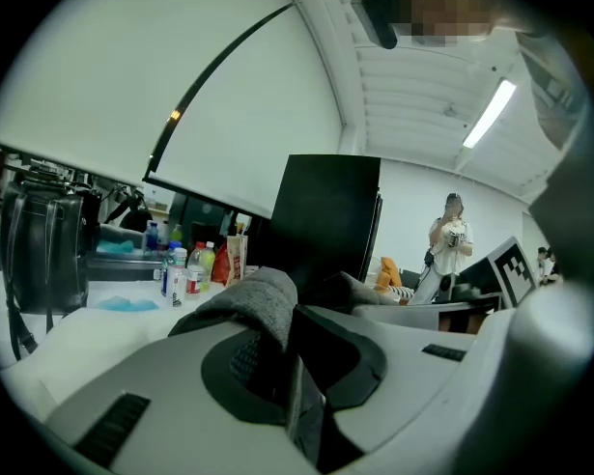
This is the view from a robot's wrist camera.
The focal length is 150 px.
### Can you see the black panel? Reply YES or NO.
YES

